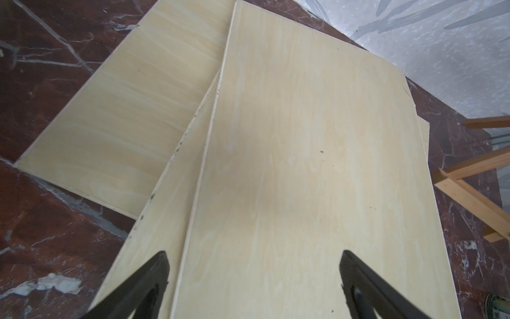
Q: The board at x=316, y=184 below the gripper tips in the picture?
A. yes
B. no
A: B.
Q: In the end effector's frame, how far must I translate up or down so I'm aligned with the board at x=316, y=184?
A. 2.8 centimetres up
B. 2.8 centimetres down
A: B.
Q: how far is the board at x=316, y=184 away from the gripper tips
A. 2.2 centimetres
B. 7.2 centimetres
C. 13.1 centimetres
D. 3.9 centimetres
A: C.
